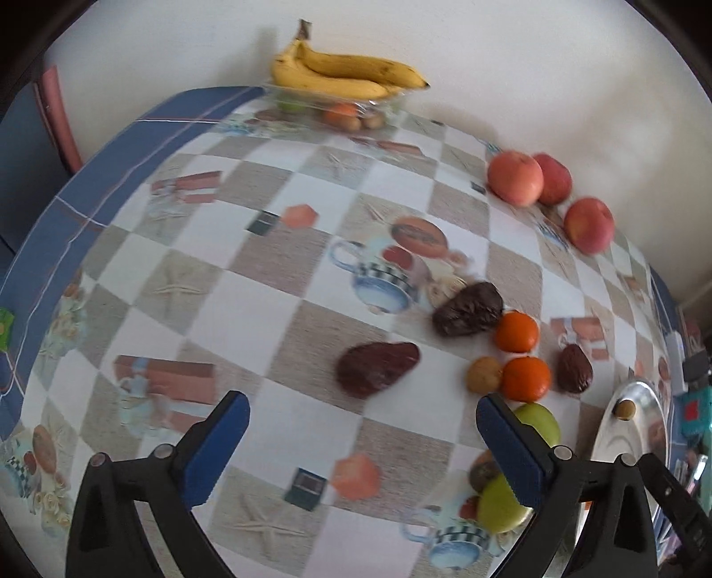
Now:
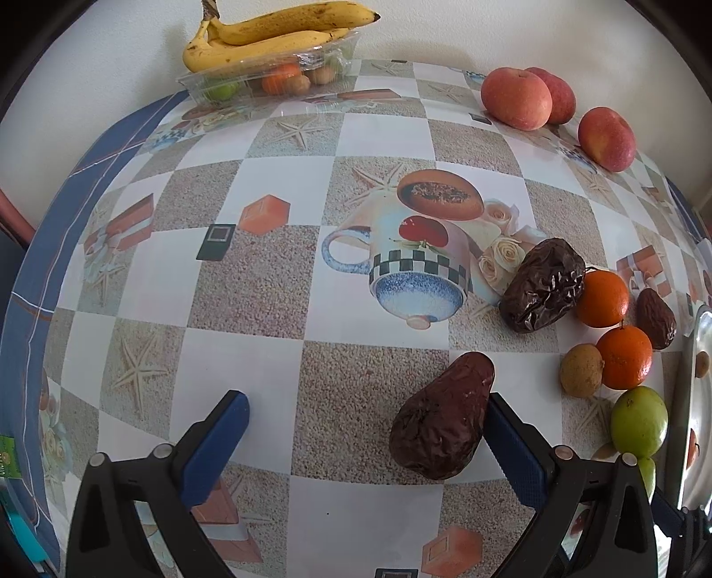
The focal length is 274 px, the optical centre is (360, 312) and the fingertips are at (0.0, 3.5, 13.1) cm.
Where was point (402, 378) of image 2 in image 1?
[354, 338]
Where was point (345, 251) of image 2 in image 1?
[344, 255]
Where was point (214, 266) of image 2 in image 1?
[256, 237]
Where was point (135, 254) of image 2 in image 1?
[198, 210]
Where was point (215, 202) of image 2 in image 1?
[268, 196]
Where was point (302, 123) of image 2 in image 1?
[344, 159]
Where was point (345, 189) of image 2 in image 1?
[356, 215]
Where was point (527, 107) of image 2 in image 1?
[517, 187]
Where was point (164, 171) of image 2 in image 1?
[233, 157]
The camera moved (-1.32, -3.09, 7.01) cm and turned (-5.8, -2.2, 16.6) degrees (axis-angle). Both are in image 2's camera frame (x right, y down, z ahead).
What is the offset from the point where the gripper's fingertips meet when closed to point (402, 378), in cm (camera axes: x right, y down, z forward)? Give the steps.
Match in image 1: (354, 338)
Lens distortion: small
Without the rotation = (354, 338) rotated by (5.8, 2.2, -16.6) degrees = (368, 310)
Parallax in y = 310 - 378 = -68 px
Pixels from centre = 310 - 312 = -2 px
Depth = (focal length * move down - pixels from centre * move ahead) / parallax = (274 * (-3.09) - (-2) * 7.01) / (-68) = (-846.66 - (-14.02)) / (-68) = -832.64 / (-68) = 12.2 cm
Right of the camera = (x - centre x) * depth / focal length = (402 - 360) * 12.2 / 274 = 1.9 cm
Down from the camera = (y - centre y) * depth / focal length = (378 - 312) * 12.2 / 274 = 2.9 cm
From the fingertips = (right, down, depth) - fingertips = (1.9, 2.9, 12.2) - (0.0, 3.5, 13.1) = (1.9, -0.6, -0.9) cm
Would closing now pinch that exact spot? yes
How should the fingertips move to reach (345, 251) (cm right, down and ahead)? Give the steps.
Match in image 1: (344, 255)
Lens distortion: too large to triangulate
Depth: about 13.8 cm
Right of the camera = (x - centre x) * depth / focal length = (345 - 360) * 13.8 / 274 = -0.8 cm
Down from the camera = (y - centre y) * depth / focal length = (251 - 312) * 13.8 / 274 = -3.1 cm
From the fingertips = (right, down, depth) - fingertips = (-0.8, -3.1, 13.8) - (0.0, 3.5, 13.1) = (-0.8, -6.6, 0.7) cm
Would closing now pinch that exact spot? no
